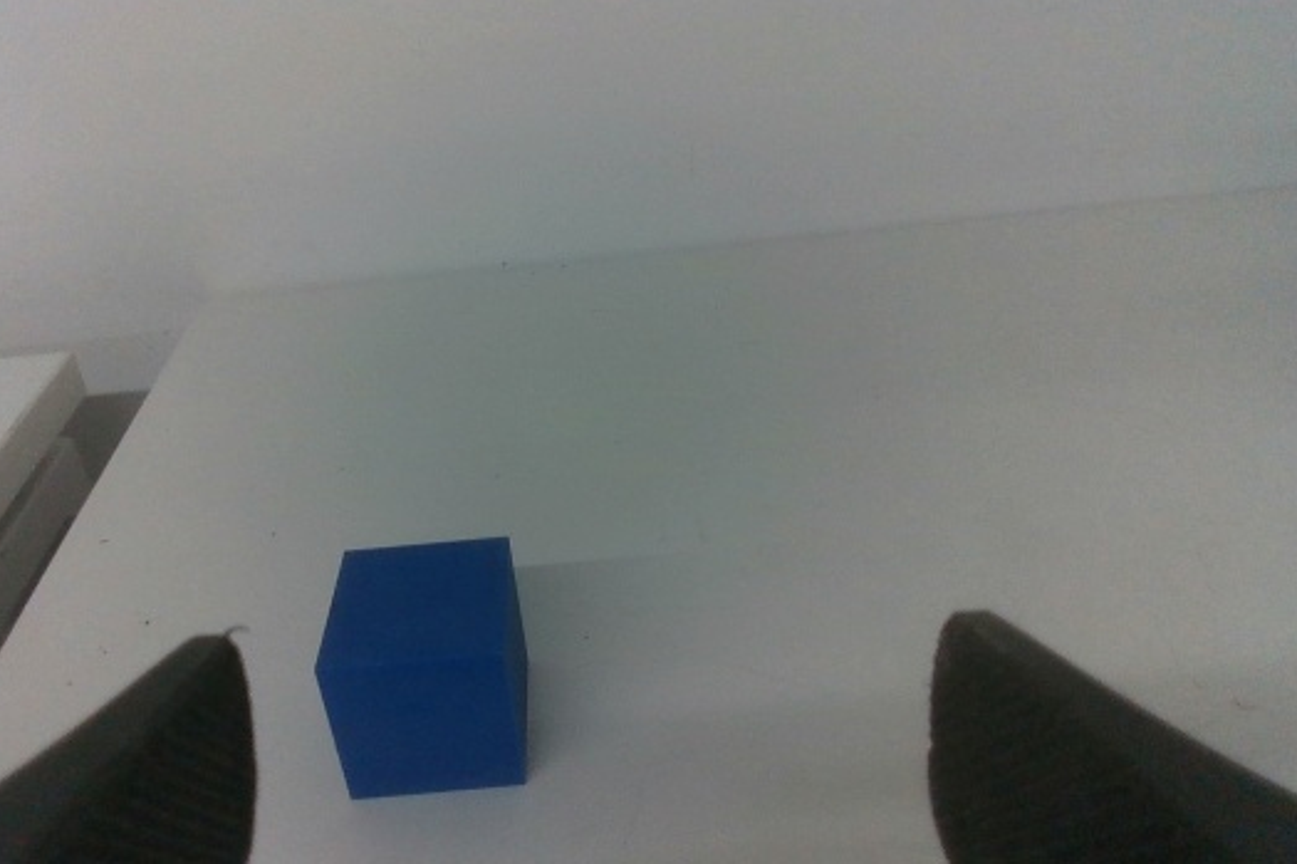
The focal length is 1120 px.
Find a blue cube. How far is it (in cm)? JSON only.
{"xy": [424, 644], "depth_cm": 29.0}
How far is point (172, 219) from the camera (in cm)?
61.0
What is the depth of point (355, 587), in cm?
31.3
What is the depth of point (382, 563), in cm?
32.1
